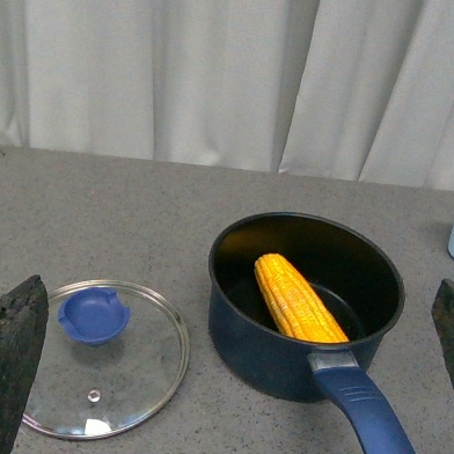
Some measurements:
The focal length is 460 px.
I need the distance between the fingertips and the pot at 253,345.
282 millimeters
